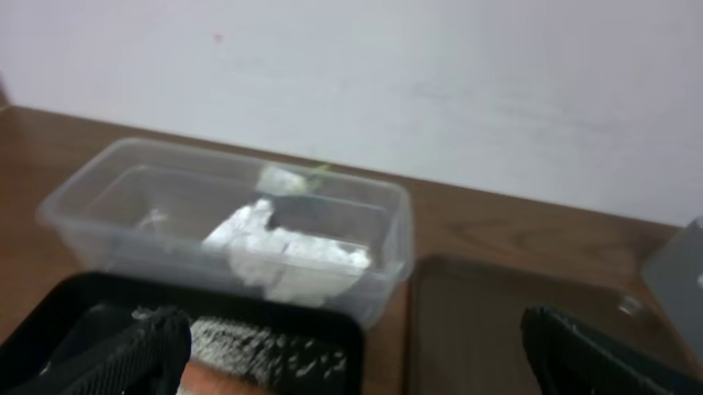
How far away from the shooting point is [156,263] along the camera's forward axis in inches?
12.49

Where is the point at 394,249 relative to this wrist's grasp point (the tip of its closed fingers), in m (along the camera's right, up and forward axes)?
(0.042, -0.019, 0.266)

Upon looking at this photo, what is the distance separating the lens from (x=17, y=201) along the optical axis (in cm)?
42.2

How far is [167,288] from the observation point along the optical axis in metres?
0.33

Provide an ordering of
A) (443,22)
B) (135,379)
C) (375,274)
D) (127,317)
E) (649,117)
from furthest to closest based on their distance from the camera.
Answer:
(649,117)
(443,22)
(127,317)
(375,274)
(135,379)

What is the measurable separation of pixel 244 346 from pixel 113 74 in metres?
0.45

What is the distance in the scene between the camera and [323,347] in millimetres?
342

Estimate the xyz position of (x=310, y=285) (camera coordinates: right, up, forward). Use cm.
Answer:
(-3.9, -7.8, 31.5)

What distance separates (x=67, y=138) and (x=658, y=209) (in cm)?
94.2

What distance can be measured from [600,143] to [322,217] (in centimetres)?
42.8

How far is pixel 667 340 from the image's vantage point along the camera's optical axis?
410 millimetres

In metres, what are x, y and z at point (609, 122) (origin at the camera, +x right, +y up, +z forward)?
(0.363, 0.108, 0.503)

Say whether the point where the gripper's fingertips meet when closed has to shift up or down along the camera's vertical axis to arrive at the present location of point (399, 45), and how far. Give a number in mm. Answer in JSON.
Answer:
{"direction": "up", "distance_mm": 232}

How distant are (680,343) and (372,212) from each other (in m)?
0.39

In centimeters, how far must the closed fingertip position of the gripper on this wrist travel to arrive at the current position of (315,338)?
27.2

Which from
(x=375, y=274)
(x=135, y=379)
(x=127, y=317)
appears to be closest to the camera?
(x=135, y=379)

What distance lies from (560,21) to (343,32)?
0.27 m

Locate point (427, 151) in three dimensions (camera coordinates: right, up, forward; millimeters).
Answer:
(114, 72, 557)

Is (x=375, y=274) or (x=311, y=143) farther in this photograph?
(x=311, y=143)

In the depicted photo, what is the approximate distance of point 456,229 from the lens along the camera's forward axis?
506mm

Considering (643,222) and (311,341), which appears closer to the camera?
(311,341)

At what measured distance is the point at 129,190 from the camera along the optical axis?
39.4 centimetres

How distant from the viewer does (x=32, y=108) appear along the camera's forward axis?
57.1 centimetres

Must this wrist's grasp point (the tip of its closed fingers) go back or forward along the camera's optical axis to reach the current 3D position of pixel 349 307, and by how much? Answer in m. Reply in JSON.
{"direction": "forward", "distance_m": 0.238}

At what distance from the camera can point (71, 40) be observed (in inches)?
19.58

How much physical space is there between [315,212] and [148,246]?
0.585ft
